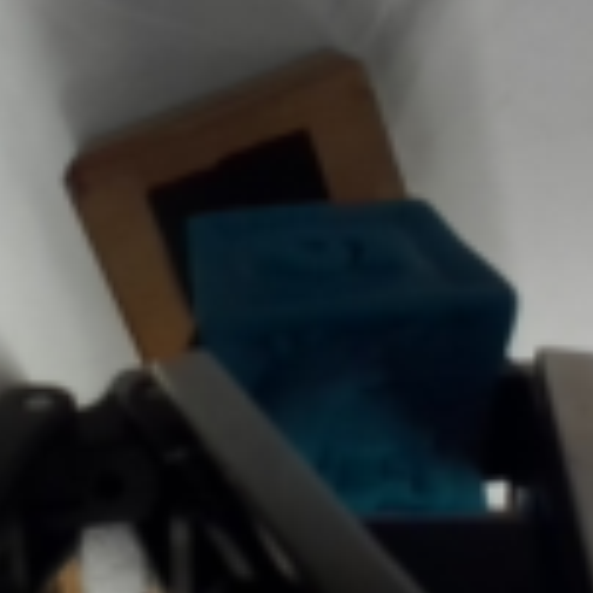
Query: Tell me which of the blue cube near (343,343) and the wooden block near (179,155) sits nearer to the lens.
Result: The blue cube.
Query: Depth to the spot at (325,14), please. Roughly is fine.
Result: 211 mm.
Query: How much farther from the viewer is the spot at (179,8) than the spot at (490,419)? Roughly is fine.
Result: 71 mm.
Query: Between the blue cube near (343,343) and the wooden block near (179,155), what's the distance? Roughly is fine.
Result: 85 mm.
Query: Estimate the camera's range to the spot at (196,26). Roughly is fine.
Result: 208 mm.
